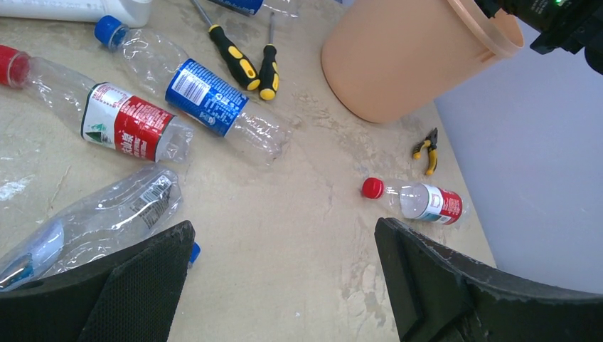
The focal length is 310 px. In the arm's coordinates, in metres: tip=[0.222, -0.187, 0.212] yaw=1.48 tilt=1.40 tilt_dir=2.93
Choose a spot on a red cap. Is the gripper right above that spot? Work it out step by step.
Red cap: pixel (19, 70)
Where the gripper would land: (178, 284)
Offset right in the image ≈ -0.172 m
Offset up in the image ≈ 0.152 m
Image right, in the arm's axes = (cos(yaw), sin(yaw)) = (cos(1.48), sin(1.48)) = (0.091, 0.996)
Image up, in the arm's axes = (-sin(yaw), cos(yaw)) = (-0.996, 0.091)
Move = offset right * image right + offset up * image up = -0.172 * (0.091, 0.996) + 0.152 * (-0.996, 0.091) = (-0.167, -0.157) m
Target = tip + move = (0.222, -0.187) + (-0.167, -0.157) = (0.055, -0.344) m
Length of the move = sqrt((-0.167)^2 + (-0.157)^2) = 0.229 m
Lined up (within 0.02 m)? 0.229 >= 0.02, so no
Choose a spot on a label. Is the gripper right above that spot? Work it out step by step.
Label: pixel (200, 94)
Where the gripper would land: (178, 284)
Offset right in the image ≈ -0.030 m, after correcting for the viewing angle (in raw pixels, the point is right of the landing spot)
Offset up in the image ≈ 0.182 m
Image right, in the arm's axes = (cos(yaw), sin(yaw)) = (cos(1.48), sin(1.48)) = (0.091, 0.996)
Image up, in the arm's axes = (-sin(yaw), cos(yaw)) = (-0.996, 0.091)
Move = offset right * image right + offset up * image up = -0.030 * (0.091, 0.996) + 0.182 * (-0.996, 0.091) = (-0.184, -0.013) m
Target = tip + move = (0.222, -0.187) + (-0.184, -0.013) = (0.038, -0.200) m
Length of the move = sqrt((-0.184)^2 + (-0.013)^2) = 0.184 m
Lined up (within 0.02 m)? 0.184 >= 0.02, so no
